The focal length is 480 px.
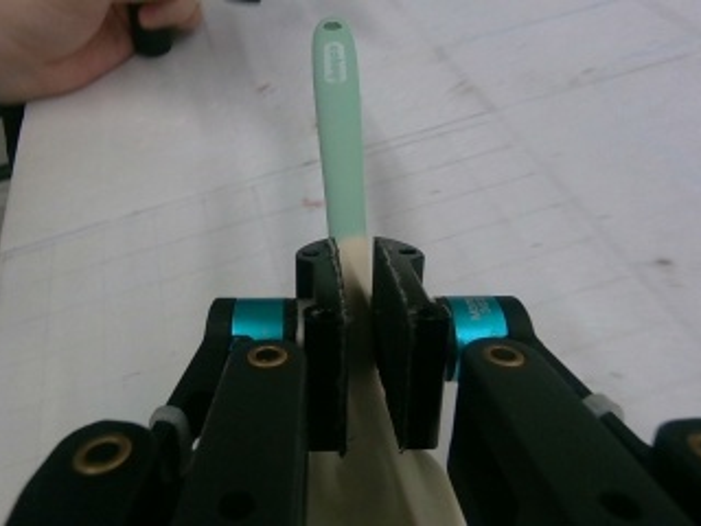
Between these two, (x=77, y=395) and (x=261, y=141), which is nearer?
(x=77, y=395)

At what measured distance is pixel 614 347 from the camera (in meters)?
0.165

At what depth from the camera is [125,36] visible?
29.1 cm

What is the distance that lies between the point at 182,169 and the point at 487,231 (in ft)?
0.484

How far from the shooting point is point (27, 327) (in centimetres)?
18.2

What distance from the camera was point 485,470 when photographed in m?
0.065

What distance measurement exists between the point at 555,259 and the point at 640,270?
29mm

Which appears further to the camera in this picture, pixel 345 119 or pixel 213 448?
pixel 345 119

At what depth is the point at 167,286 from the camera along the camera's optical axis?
19.0 cm

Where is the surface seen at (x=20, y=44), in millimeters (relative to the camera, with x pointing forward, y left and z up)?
(243, 181, 120)

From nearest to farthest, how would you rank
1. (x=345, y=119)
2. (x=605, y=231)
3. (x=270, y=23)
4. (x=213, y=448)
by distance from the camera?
(x=213, y=448) < (x=345, y=119) < (x=605, y=231) < (x=270, y=23)

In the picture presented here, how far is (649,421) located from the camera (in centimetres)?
15.0

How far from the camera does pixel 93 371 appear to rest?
0.169 metres

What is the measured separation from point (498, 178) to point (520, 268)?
1.92 inches

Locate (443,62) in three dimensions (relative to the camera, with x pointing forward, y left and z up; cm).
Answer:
(27.3, -5.2, 11.3)

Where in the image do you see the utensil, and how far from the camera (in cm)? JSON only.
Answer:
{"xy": [338, 132], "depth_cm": 12.0}

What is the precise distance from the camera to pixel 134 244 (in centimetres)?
20.5

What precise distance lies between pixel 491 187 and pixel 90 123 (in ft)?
0.730
